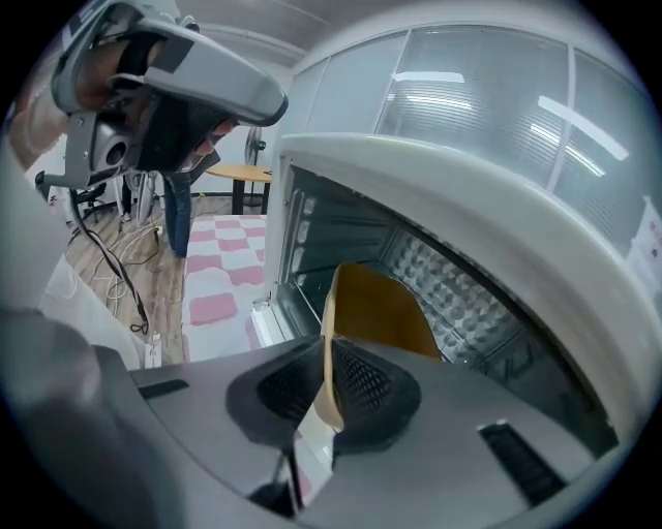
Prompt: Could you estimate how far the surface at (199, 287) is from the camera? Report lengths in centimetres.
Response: about 24.9cm

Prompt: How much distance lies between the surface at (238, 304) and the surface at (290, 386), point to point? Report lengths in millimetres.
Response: about 238mm

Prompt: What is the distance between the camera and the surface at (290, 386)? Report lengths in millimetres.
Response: about 69mm

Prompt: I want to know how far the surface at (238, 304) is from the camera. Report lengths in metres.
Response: about 0.255m

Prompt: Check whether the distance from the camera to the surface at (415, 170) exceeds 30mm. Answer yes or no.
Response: yes

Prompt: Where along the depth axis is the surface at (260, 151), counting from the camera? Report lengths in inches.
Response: about 87.7in

